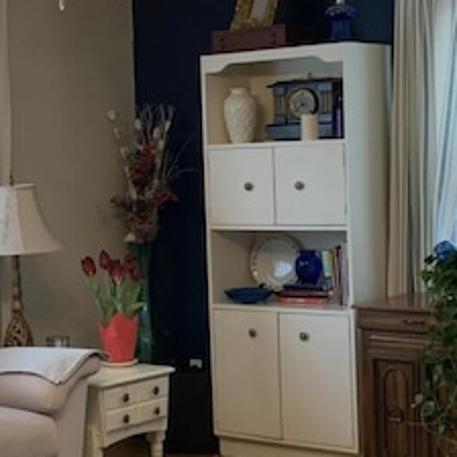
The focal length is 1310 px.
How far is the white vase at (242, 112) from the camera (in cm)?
616.4
